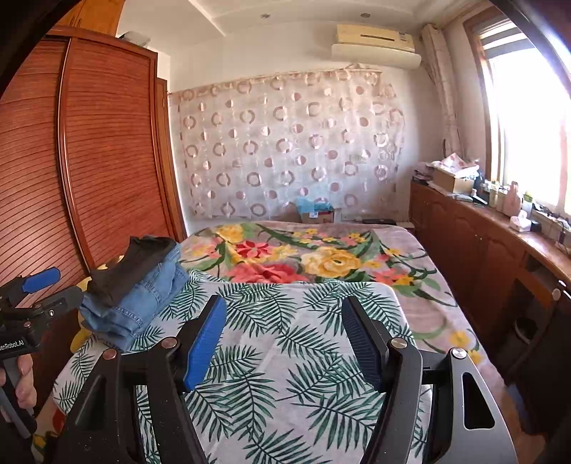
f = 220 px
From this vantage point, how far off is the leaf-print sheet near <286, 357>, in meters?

That's 0.352 m.

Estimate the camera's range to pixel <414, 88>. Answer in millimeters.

Around 1462 mm.

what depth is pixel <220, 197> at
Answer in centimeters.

222.6 cm.

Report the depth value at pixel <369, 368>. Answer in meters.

Roughly 0.077 m.

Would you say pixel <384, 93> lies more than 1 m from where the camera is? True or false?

true

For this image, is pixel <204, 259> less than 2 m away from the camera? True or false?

true

